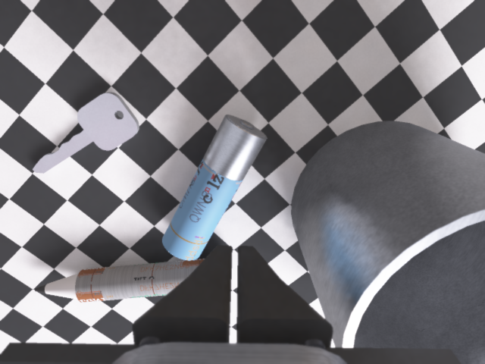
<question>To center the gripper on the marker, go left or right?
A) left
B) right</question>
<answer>A) left</answer>
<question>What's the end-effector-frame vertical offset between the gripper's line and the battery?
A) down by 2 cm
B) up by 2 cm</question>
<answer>B) up by 2 cm</answer>
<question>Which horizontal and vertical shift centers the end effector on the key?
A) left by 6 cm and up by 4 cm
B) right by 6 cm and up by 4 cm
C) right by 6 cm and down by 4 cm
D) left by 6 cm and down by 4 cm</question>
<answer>A) left by 6 cm and up by 4 cm</answer>
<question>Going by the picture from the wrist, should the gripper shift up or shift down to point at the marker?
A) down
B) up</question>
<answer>A) down</answer>
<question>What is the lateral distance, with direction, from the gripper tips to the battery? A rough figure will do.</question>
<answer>Left by 1 cm.</answer>
